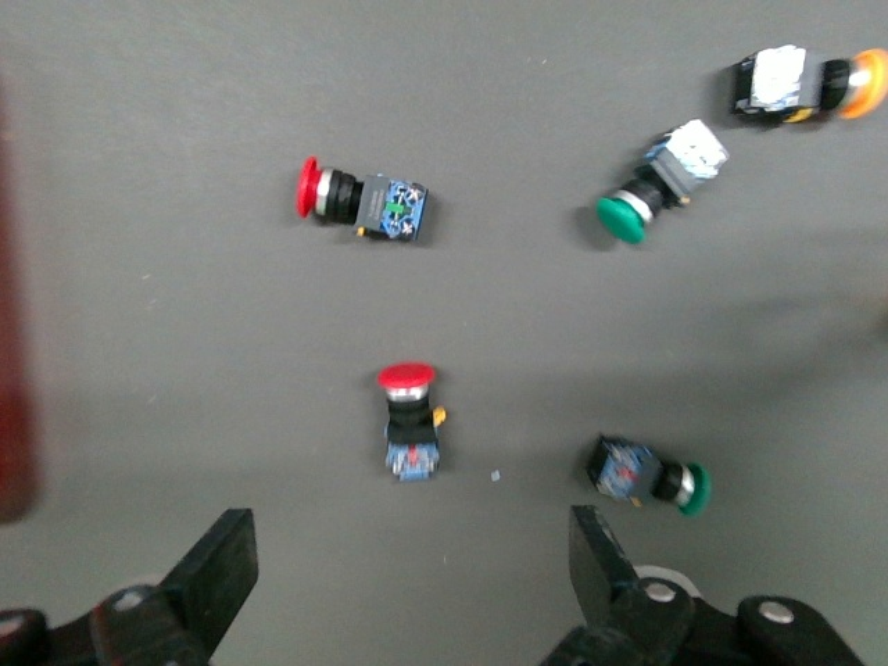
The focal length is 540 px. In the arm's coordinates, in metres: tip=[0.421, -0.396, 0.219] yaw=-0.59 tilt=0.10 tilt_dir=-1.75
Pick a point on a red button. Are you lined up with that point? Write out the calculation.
Red button: pixel (407, 416)
Going straight down, the gripper lands at: (420, 380)
Offset right in the image ≈ -0.010 m
Offset up in the image ≈ -0.026 m
Image right, in the arm's axes = (cos(yaw), sin(yaw)) = (cos(-0.59), sin(-0.59)) = (0.831, -0.556)
Image up, in the arm's axes = (-sin(yaw), cos(yaw)) = (0.556, 0.831)
Move = offset right · image right + offset up · image up = -0.010 · (0.831, -0.556) + (-0.026) · (0.556, 0.831) = (-0.023, -0.016) m
Goal = tip + move = (0.421, -0.396) + (-0.023, -0.016) = (0.398, -0.412) m
Distance to move = √((-0.023)² + (-0.016)²) = 0.028 m
Lined up (within 0.02 m)? 0.028 ≥ 0.02, so no
